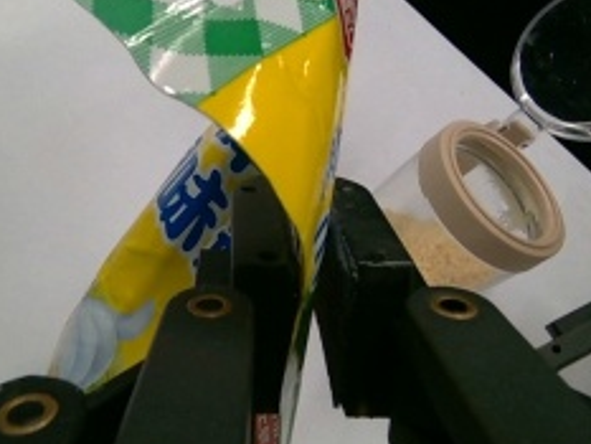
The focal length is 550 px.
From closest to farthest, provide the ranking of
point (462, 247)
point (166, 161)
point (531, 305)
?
point (462, 247) < point (166, 161) < point (531, 305)

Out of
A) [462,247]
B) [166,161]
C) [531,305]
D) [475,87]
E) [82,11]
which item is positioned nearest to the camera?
[462,247]

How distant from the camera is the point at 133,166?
0.28 meters

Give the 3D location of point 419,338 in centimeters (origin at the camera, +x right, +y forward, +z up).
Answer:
(1.5, 7.2, -1.5)

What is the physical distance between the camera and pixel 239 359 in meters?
0.06

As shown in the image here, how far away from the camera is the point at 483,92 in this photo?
0.54 m

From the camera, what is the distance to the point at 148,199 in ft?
0.90

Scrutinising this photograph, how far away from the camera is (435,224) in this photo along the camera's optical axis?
26.8 cm

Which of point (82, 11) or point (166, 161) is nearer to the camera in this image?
point (166, 161)

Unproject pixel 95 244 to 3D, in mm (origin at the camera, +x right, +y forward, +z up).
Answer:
(-92, 245, -11)

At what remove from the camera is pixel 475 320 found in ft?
0.24

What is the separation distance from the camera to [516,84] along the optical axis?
0.29 metres

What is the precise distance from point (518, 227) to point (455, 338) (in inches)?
9.92

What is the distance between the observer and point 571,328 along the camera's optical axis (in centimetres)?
20.9

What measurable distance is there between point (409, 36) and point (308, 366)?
36.0cm

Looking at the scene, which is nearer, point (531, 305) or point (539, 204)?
point (539, 204)

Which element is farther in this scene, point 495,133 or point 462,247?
point 495,133

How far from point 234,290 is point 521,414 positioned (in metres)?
0.04

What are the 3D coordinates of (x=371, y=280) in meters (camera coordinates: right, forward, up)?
(0.011, 0.080, -0.008)

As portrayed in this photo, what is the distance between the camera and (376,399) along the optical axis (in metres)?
0.09

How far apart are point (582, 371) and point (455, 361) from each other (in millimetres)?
377

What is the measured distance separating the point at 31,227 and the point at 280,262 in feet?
0.62

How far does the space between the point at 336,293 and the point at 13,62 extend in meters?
0.26
